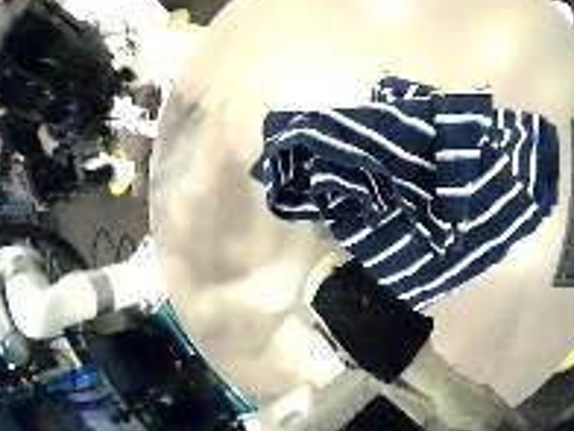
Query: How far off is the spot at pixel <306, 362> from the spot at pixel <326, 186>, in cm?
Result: Around 27.6 centimetres.
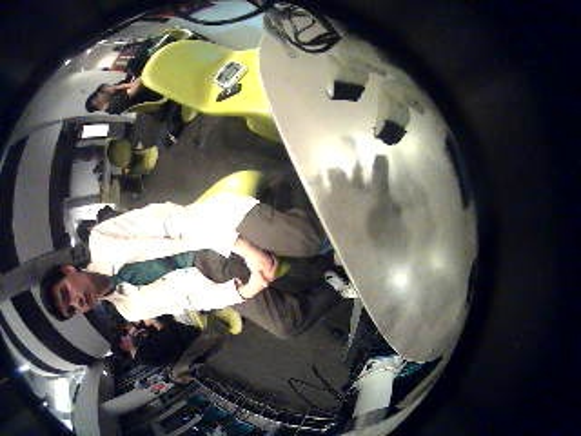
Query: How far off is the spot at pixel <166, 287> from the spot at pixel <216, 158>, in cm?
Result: Around 122.4 centimetres.
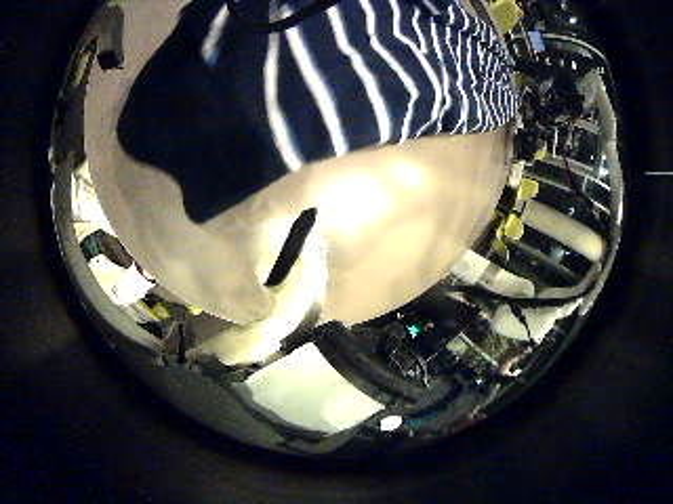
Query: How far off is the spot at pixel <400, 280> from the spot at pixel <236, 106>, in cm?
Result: Around 29.6 centimetres.
